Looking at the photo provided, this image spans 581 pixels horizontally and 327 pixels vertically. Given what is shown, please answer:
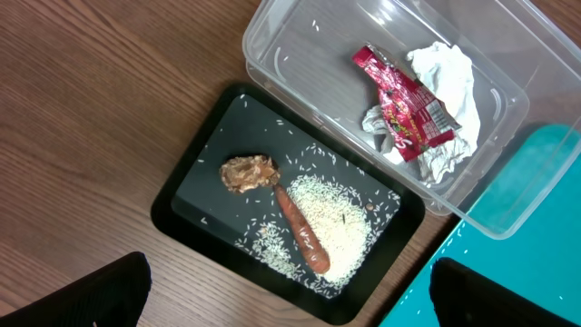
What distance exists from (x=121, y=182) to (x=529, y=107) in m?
0.52

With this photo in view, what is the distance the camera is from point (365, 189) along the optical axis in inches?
14.62

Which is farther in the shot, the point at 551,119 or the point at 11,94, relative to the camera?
the point at 551,119

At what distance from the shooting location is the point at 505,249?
1.332 ft

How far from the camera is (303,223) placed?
1.173ft

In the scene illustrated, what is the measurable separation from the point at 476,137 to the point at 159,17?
38.8 cm

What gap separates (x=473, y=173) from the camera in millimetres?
383

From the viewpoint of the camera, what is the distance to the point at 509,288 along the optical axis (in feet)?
1.37

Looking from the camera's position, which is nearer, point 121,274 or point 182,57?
point 121,274

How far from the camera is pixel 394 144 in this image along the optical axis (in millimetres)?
334

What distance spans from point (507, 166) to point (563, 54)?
0.15 metres

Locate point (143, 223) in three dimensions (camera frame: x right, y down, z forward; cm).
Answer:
(-17.8, 7.1, 35.2)

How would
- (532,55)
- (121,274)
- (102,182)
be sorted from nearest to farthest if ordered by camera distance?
(121,274) → (532,55) → (102,182)

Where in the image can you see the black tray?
[195,191]

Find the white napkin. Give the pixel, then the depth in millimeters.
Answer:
[449, 77], 336 millimeters

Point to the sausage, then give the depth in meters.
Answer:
(301, 232), 0.356 meters

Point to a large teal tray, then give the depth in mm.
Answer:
[531,259], 414 mm

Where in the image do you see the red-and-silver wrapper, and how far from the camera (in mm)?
[408, 104], 320 mm

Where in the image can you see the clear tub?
(290, 45)

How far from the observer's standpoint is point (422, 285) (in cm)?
40.1

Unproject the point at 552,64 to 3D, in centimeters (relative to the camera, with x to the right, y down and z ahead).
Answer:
(26.0, -10.1, 29.2)

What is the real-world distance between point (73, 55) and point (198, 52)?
13.4 cm

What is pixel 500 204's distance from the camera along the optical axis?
1.077 feet
